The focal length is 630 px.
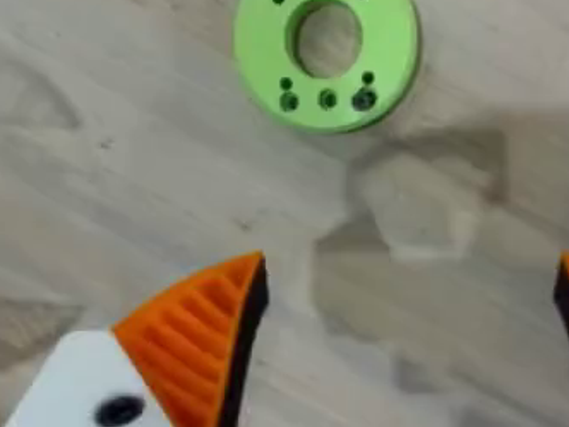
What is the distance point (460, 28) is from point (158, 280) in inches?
8.30

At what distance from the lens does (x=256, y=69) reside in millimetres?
305

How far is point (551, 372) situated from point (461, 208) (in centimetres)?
10.2

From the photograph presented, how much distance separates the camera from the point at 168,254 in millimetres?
361

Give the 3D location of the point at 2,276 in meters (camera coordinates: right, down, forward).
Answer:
(-0.158, 0.037, 0.391)

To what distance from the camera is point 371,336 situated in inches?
13.30

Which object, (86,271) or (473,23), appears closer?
(473,23)

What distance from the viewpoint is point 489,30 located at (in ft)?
0.973

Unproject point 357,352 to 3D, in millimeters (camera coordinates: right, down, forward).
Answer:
(40, 77, 341)

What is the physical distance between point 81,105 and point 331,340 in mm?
184

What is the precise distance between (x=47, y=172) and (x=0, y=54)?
0.066 metres

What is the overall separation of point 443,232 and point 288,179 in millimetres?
86

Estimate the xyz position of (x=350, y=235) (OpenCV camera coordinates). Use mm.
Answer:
(35, 12, 331)

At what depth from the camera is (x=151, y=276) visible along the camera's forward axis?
1.200 feet

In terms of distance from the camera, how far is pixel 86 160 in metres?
0.365

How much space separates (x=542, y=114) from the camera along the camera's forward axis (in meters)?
0.296

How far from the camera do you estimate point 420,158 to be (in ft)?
1.034

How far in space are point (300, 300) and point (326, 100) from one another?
0.111 metres

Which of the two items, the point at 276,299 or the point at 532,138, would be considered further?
the point at 276,299

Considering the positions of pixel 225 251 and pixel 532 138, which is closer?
pixel 532 138

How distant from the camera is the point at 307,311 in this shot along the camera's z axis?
34.5cm
